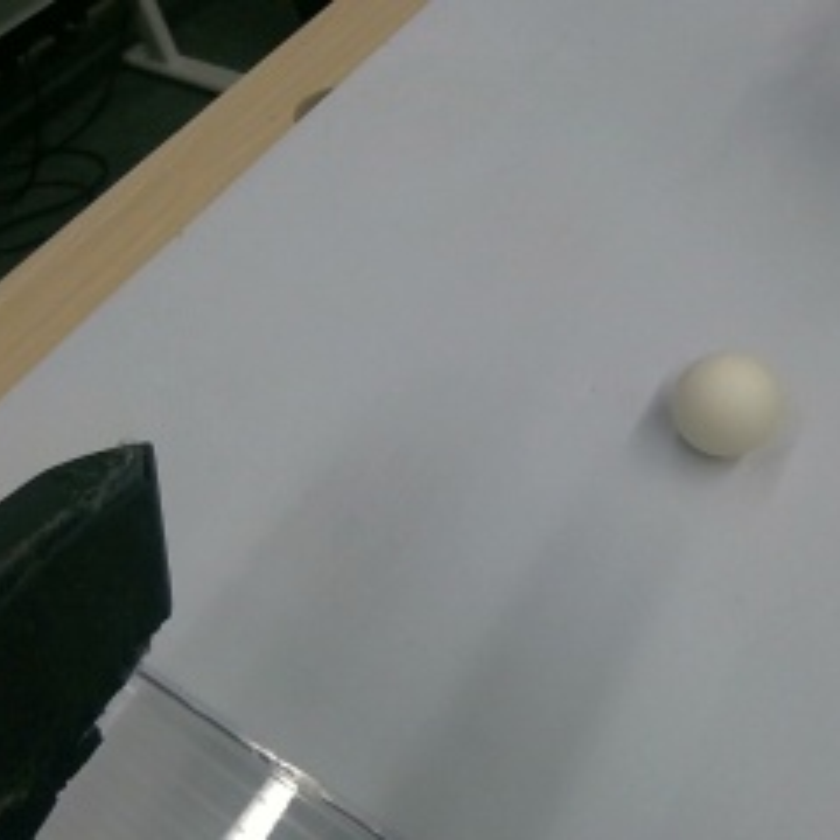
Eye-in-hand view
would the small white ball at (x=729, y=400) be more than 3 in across No
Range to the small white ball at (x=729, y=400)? Approx. 277 mm
